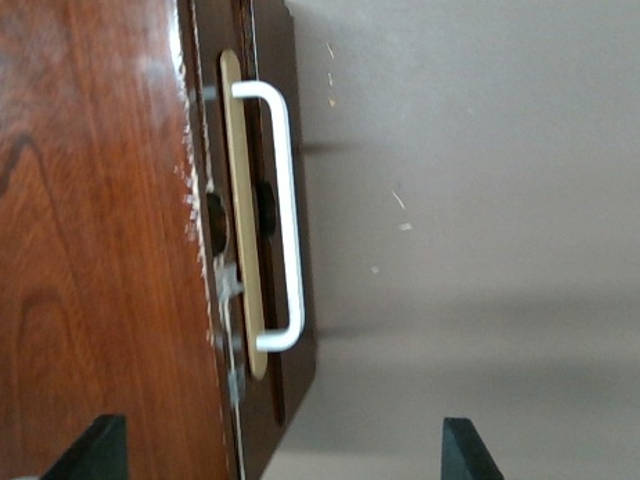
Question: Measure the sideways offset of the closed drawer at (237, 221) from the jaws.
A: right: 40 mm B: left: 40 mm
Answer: B

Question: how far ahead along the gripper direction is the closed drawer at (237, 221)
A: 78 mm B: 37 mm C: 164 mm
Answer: C

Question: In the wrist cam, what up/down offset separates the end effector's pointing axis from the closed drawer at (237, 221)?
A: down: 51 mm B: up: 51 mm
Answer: B

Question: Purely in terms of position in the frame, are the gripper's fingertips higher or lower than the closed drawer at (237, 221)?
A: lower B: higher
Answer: A

